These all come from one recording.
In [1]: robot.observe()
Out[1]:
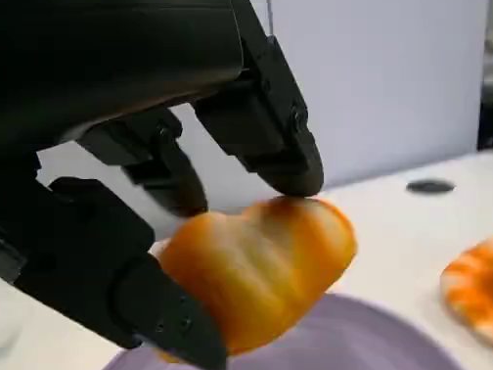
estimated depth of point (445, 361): 20.4 centimeters.
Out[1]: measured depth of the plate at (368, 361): 23.1 centimeters.
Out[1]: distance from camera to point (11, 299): 39.4 centimeters.
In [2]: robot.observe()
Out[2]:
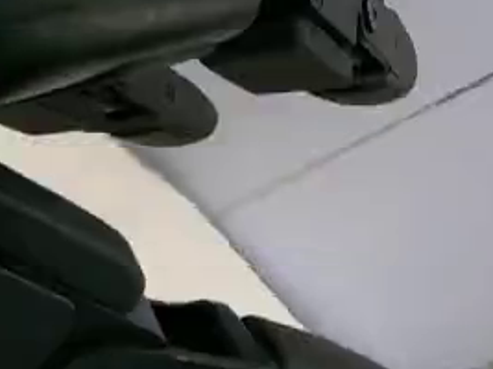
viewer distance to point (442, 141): 63.4 centimeters.
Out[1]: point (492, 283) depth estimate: 26.4 centimeters.
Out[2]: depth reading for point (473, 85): 60.5 centimeters.
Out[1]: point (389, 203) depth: 47.7 centimeters.
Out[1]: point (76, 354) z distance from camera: 29.5 centimeters.
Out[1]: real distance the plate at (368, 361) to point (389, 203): 28.0 centimeters.
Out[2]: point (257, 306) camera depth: 69.6 centimeters.
